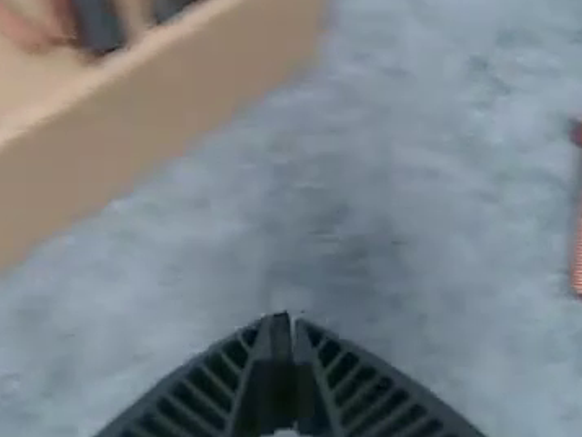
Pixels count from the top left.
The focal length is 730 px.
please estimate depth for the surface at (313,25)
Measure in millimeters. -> 288 mm
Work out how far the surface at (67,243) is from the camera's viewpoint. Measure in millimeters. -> 283 mm
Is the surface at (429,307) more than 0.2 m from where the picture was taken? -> Yep
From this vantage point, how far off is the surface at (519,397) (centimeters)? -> 25.8 cm
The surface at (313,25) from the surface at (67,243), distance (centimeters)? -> 12.6 cm
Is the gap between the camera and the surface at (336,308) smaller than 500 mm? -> Yep
